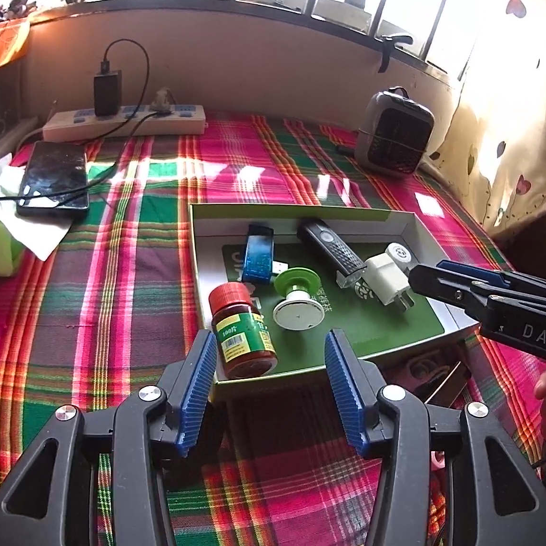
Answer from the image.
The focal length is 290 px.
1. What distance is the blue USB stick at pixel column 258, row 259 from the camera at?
22.5 centimetres.
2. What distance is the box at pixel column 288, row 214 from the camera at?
25.7 centimetres.
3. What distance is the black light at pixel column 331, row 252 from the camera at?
23.9 centimetres.
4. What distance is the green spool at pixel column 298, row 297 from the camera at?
18.5 centimetres.
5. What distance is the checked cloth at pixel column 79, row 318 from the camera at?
17.1 centimetres.
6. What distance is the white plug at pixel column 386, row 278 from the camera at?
23.6 centimetres.
